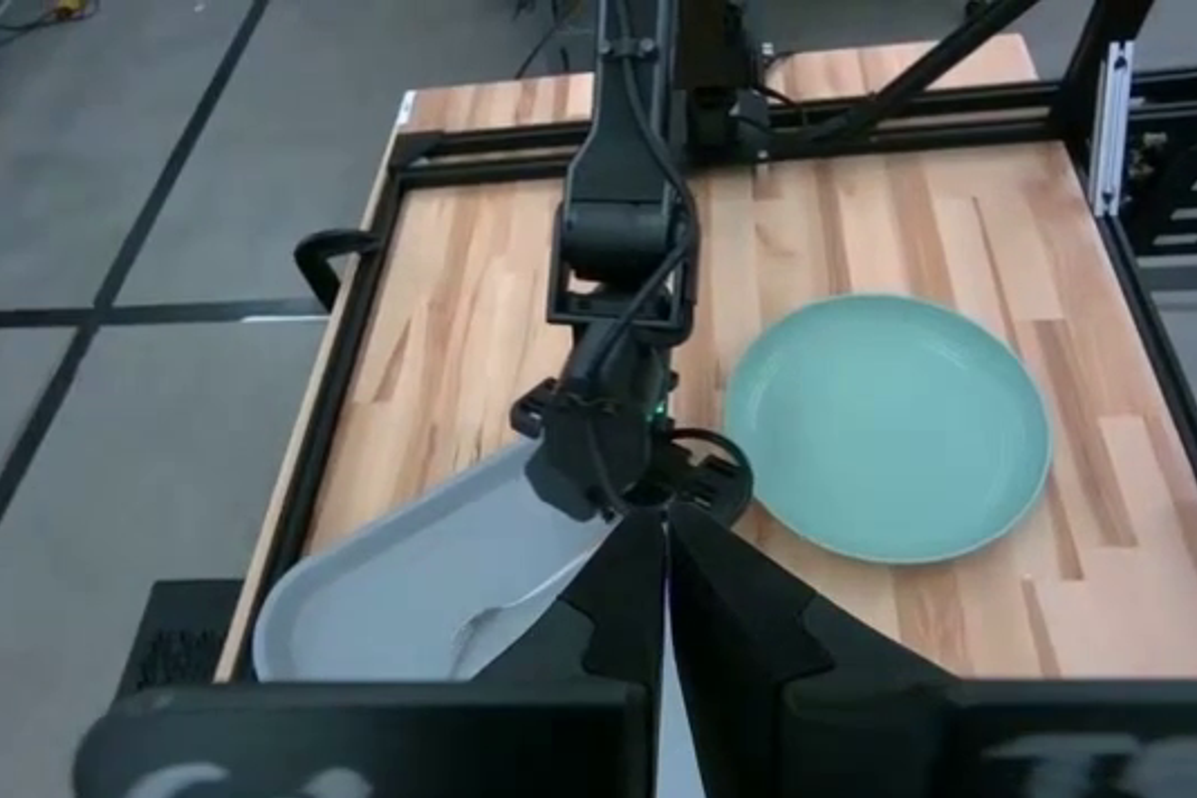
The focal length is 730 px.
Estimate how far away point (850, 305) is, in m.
0.656
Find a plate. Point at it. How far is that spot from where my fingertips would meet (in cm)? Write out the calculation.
Where the fingertips would meet: at (661, 538), depth: about 11.0 cm
Plate: at (888, 424), depth: about 60.7 cm
Forward = object depth - fingertip depth = 60.7 - 11.0 = 49.7 cm
Right of the fingertips: about 23.7 cm
Down from the fingertips: about -0.8 cm
Distance = sqrt(forward^2 + right^2 + down^2) = sqrt(49.7^2 + 23.7^2 + (-0.8)^2) = 55.1 cm
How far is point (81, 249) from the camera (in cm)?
231.3
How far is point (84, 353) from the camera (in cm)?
204.7
